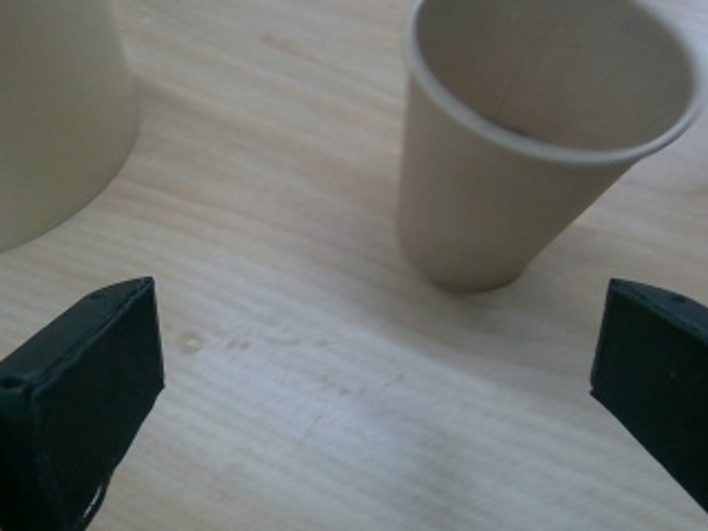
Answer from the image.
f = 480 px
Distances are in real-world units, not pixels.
Straight-line distance, the point at 317,476 to the point at 313,293: 61 millimetres.
The straight-line distance between the point at 656,67 and the point at 585,98 is 25 millimetres.
The point at 600,149 appears at a camera distance of 158 millimetres.
From the point at 193,144 to the point at 600,149 it is 155 millimetres.
Given the point at 36,271 and the point at 656,67, the farther one from the lens is the point at 36,271.
The depth of the point at 317,476 is 143 millimetres.
Depth-wise, of the point at 585,98 and the point at 193,144, the nearer is the point at 585,98.
